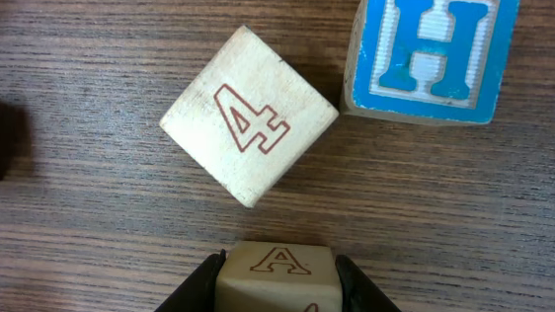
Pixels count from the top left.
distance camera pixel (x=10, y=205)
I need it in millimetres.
Looks like 114 millimetres.
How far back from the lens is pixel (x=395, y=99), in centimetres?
It's about 6.9 centimetres away.
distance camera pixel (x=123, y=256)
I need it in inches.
4.4 inches, roughly.
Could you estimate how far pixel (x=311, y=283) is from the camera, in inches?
The camera is 3.0 inches from pixel (x=311, y=283).
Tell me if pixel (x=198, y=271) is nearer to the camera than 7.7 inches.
yep
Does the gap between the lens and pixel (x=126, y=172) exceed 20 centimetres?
nope
